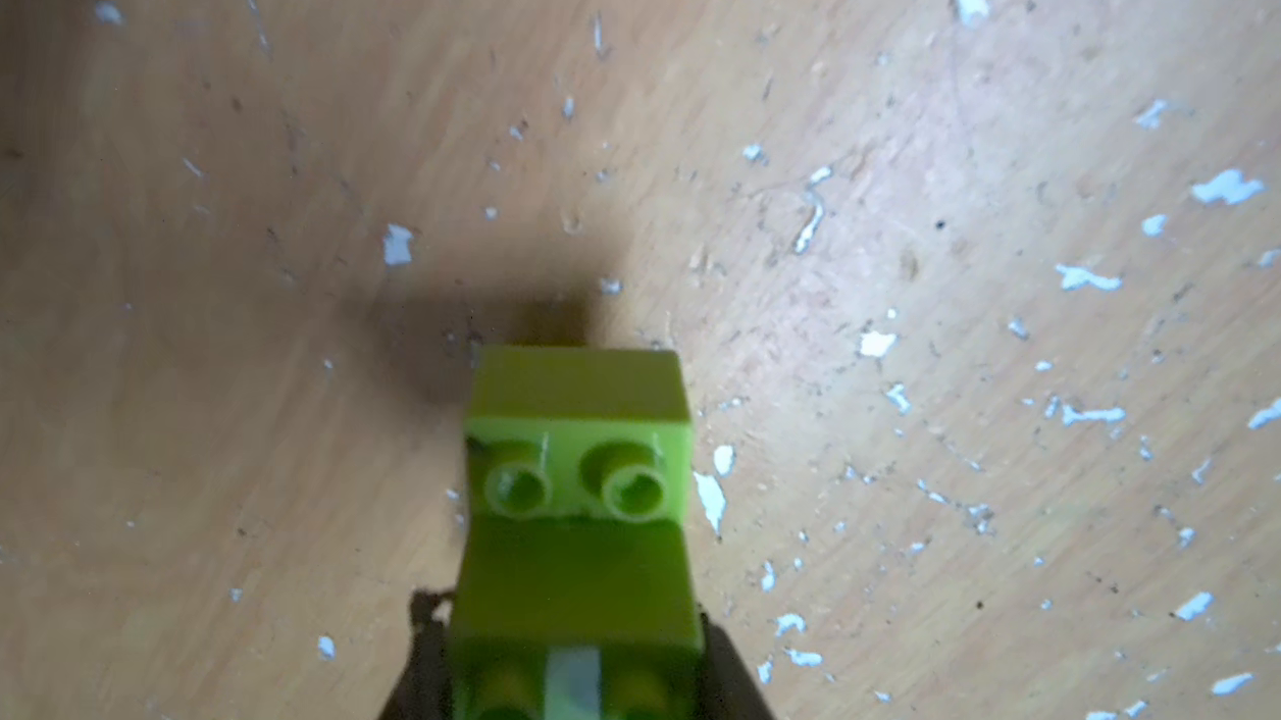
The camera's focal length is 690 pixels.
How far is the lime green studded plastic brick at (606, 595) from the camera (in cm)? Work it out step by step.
Actual size ≈ 3.0 cm
Edges: (457, 592), (692, 598)
Size in pixels = √((692 − 457)² + (598 − 592)²) = 235 px
Depth = focal length × actual size ÷ size in pixels = 690 × 3.0 ÷ 235 = 8.8 cm
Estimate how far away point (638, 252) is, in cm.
12.0
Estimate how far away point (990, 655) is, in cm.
16.0
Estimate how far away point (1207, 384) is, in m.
0.130
